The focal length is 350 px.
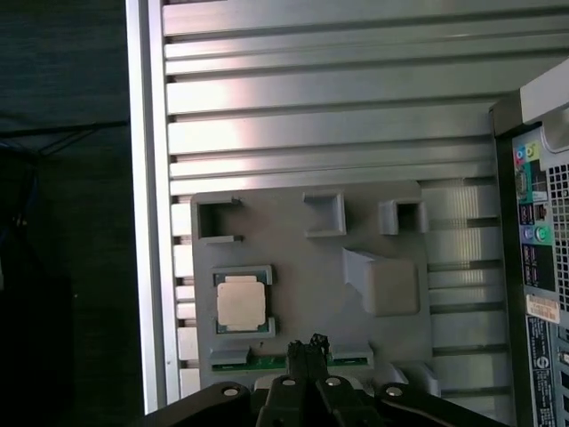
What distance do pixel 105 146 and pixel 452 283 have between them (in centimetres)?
121.7

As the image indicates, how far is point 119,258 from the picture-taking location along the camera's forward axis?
1.197 m

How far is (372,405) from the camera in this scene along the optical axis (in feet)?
0.337

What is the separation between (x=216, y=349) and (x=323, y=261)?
130mm

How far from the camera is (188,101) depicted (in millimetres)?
345

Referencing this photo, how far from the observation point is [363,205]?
33.1 cm

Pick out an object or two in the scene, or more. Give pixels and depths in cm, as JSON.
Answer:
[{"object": "green memory stick", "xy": [268, 360], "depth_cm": 31.7}, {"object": "grey holder plate", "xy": [311, 268], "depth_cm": 33.1}, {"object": "slatted metal counter", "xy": [311, 133], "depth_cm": 34.0}, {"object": "cpu", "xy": [242, 302], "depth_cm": 31.7}]

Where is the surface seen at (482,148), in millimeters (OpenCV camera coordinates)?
(190, -67, 334)

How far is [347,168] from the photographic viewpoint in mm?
339

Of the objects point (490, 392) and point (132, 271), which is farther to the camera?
point (132, 271)

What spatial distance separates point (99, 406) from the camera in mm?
1180

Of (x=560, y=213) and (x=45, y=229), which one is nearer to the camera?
(x=560, y=213)

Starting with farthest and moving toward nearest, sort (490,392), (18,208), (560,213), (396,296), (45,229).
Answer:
(45,229) → (18,208) → (490,392) → (560,213) → (396,296)

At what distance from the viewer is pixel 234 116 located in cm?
34.4

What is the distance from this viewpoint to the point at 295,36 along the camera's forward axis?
13.50 inches

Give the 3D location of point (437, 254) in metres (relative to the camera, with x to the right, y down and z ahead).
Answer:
(0.147, 0.035, 0.333)

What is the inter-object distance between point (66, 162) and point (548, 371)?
138.9cm

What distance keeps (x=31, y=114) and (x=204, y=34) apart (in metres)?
1.222
